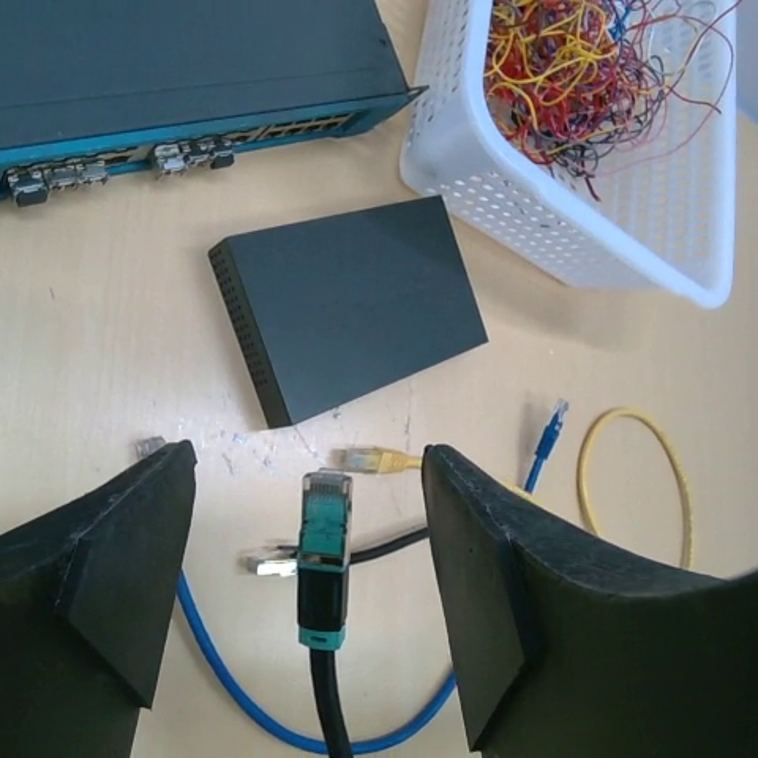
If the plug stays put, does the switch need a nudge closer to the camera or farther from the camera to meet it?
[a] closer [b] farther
a
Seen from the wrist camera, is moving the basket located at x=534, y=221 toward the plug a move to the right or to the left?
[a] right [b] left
b
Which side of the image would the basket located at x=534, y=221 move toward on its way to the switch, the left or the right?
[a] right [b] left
b
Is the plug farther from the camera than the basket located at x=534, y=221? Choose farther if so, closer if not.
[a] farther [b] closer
b
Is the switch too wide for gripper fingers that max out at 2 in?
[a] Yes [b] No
a
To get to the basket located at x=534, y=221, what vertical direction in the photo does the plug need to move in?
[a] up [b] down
a
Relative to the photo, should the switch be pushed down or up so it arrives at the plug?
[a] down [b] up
a
